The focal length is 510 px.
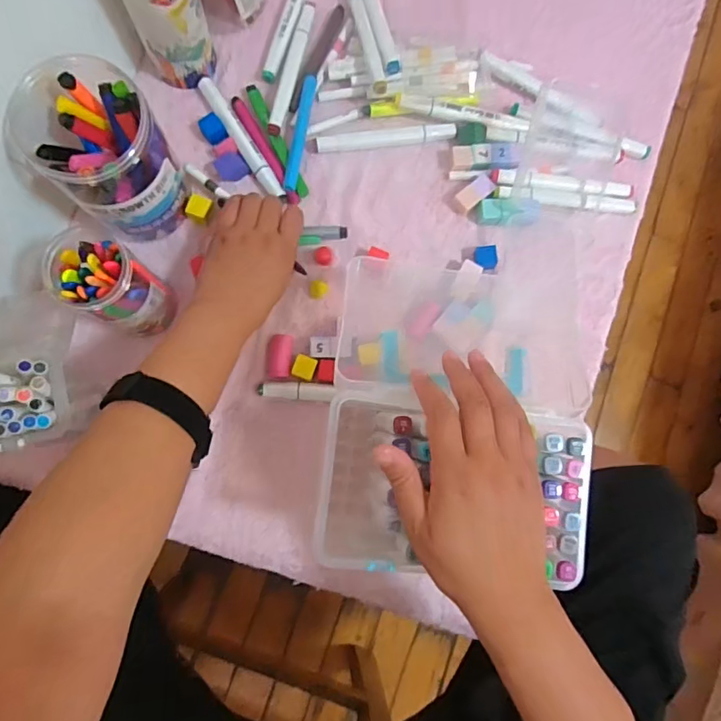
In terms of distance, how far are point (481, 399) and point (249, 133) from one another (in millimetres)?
368

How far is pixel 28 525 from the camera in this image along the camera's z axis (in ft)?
0.877

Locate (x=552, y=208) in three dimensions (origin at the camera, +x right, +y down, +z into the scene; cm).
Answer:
(20.2, -16.0, 53.6)

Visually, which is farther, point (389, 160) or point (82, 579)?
point (389, 160)

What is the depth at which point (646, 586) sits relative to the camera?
1.439 feet

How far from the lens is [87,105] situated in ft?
1.349

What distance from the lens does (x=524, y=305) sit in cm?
51.8

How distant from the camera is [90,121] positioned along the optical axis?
1.362 ft

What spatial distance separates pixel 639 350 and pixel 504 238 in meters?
0.654

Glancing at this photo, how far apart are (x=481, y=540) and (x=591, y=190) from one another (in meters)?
0.388

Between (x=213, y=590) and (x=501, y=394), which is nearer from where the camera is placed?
(x=501, y=394)

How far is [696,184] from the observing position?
1.104m

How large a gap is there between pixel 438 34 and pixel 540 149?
169 millimetres

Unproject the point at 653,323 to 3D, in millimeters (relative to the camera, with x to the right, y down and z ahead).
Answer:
(599, -75, 1042)

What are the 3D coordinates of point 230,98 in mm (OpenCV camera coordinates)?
(-133, -267, 521)

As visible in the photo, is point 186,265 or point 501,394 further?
point 186,265

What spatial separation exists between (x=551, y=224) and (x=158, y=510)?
0.454 metres

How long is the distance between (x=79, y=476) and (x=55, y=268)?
0.600 ft

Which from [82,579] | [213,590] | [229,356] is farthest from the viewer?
[213,590]

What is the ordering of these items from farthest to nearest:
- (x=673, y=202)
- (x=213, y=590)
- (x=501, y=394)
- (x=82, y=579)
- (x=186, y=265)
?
(x=673, y=202)
(x=213, y=590)
(x=186, y=265)
(x=501, y=394)
(x=82, y=579)

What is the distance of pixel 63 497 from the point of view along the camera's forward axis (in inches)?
10.99

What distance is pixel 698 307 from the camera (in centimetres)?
105.1

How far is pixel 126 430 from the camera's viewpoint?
0.317 metres
